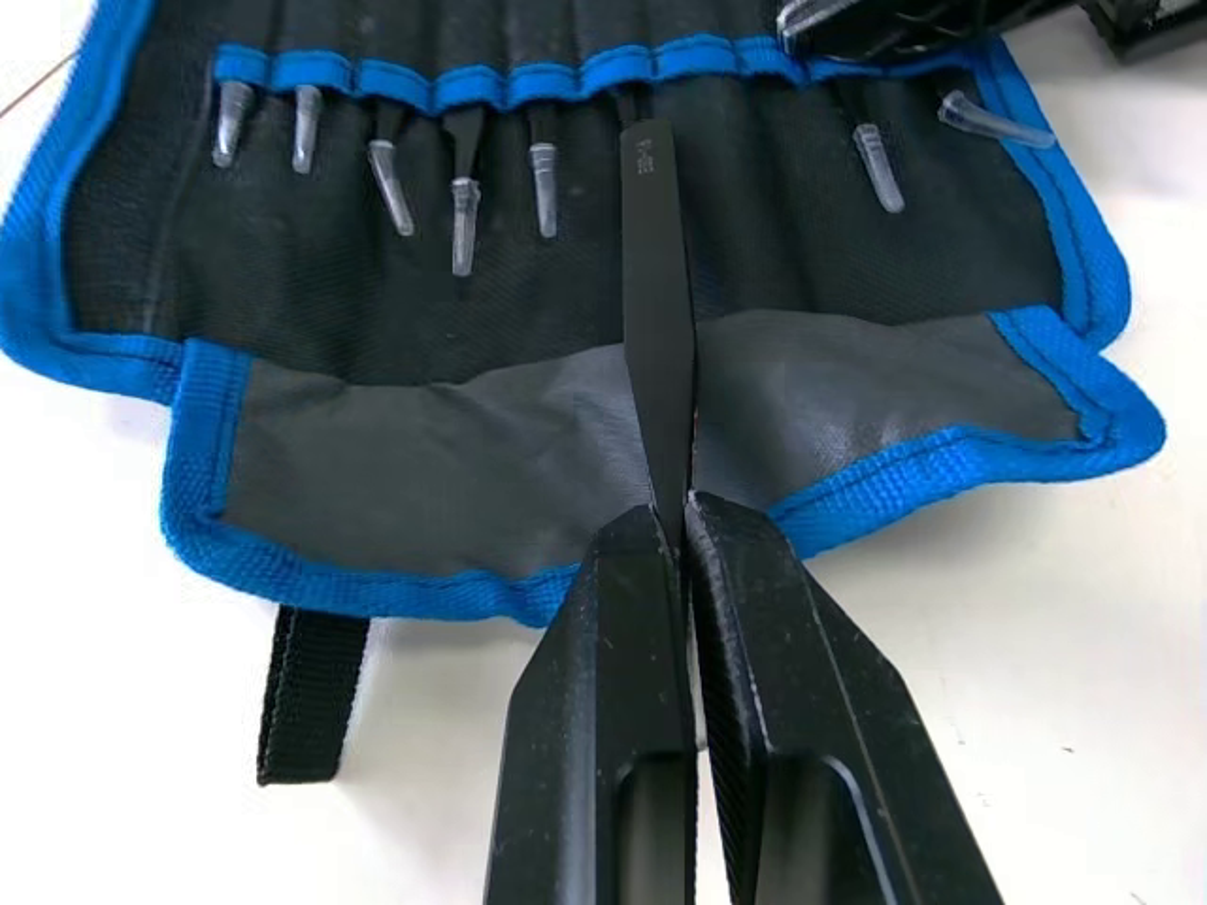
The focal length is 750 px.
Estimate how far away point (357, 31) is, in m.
0.183
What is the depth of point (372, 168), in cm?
16.5
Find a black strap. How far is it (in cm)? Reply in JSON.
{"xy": [315, 645], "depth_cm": 12.3}
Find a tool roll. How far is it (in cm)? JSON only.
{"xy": [408, 438], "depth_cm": 13.8}
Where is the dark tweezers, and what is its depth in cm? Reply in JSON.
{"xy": [585, 715], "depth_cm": 6.0}
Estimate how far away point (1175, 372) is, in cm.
14.1
